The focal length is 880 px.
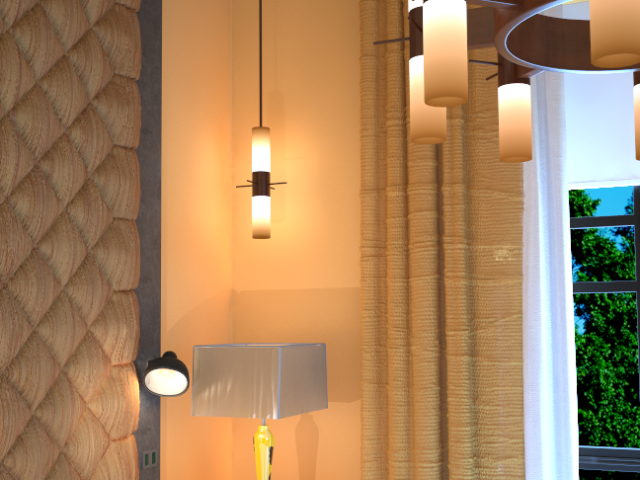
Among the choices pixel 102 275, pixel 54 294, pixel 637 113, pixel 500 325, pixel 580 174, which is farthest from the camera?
pixel 580 174

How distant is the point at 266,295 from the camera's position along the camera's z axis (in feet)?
14.4

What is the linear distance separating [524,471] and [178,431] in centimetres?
154

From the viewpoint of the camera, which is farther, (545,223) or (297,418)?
(297,418)

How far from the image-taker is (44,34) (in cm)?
315

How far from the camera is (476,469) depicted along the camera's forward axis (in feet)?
12.2

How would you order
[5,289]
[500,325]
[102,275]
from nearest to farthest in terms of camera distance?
[5,289] → [102,275] → [500,325]

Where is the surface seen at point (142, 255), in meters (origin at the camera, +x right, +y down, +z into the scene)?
(-0.75, 0.07, 3.69)

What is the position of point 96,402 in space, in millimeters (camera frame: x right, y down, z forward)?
(-854, 621, 3335)

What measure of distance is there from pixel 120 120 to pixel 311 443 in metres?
1.79

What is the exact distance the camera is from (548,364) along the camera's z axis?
3686 millimetres

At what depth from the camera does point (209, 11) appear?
4.41 m

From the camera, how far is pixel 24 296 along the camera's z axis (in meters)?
3.01

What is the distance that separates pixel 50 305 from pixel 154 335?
66 centimetres

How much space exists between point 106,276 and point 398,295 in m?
1.27

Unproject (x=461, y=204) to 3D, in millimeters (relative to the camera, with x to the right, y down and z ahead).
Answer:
(615, -151, 3802)

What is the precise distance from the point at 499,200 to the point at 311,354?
41.6 inches

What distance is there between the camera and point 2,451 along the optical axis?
2.88 meters

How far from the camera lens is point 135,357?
11.7 ft

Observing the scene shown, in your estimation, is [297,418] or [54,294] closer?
[54,294]

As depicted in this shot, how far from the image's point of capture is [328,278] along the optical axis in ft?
14.0

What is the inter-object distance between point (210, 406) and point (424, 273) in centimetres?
108
